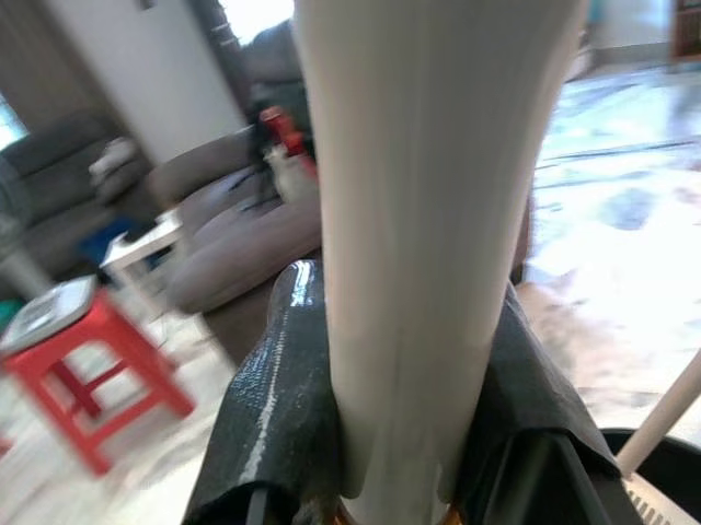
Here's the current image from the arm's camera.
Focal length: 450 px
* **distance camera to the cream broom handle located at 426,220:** 6.3 centimetres
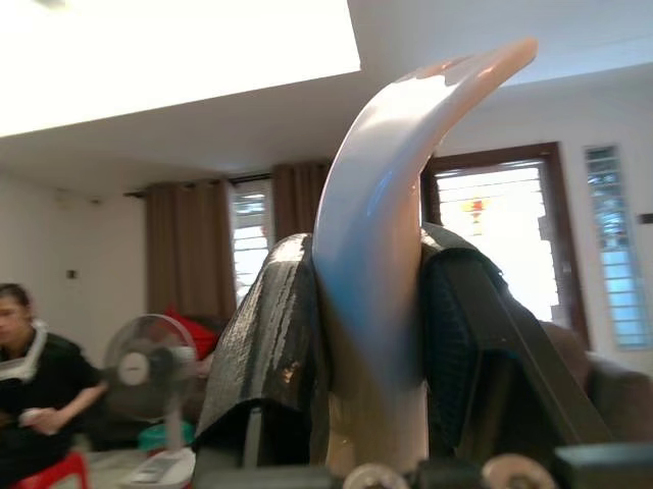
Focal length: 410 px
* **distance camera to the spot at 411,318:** 7.5 centimetres
